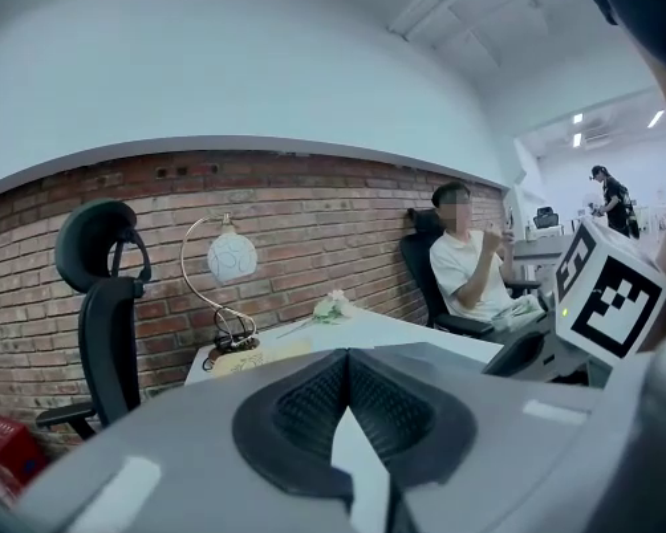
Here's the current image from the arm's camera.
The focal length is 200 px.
Depth comparison of point x=349, y=97 and point x=212, y=349: the farther is point x=349, y=97.
Between point x=269, y=375 and point x=349, y=97, the distance is 1112 millimetres.
Ranking point x=206, y=105 and point x=458, y=422 by depth, the farther comes out as point x=206, y=105.
